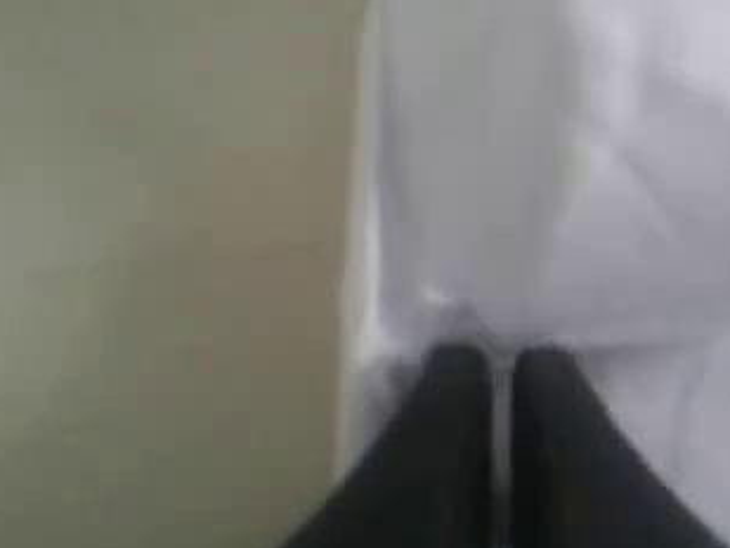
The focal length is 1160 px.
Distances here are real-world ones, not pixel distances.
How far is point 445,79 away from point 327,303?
0.03 m

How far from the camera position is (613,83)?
122 millimetres

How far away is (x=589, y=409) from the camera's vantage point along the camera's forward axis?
10.6 centimetres

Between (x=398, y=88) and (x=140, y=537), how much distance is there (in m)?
0.05

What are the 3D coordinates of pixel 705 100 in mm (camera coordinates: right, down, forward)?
(37, -19, 124)

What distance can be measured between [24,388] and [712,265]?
7.2 cm

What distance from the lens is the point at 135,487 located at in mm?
117

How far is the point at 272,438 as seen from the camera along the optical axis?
0.12 metres

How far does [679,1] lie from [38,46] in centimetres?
6.6

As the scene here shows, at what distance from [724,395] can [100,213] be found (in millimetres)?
69

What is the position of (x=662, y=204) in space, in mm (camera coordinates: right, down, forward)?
(32, -8, 124)

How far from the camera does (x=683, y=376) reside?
5.04 inches

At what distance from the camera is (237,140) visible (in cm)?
11.7

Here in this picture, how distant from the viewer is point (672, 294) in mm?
127

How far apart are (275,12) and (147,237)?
25mm

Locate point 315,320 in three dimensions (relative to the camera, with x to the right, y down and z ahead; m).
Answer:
(-0.005, 0.005, 0.119)

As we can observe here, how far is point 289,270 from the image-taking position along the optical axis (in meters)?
0.12

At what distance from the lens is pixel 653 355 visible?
0.420 feet
